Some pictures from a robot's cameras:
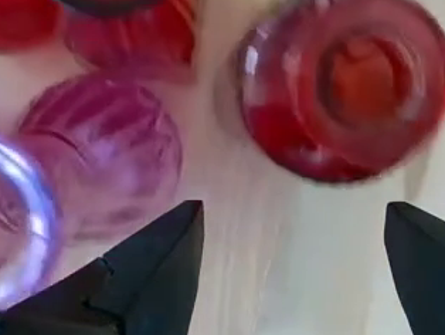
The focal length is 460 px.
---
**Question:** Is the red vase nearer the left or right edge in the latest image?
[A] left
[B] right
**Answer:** B

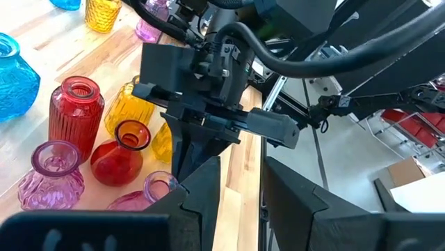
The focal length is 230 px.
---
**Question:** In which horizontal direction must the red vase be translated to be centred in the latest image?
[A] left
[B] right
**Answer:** B

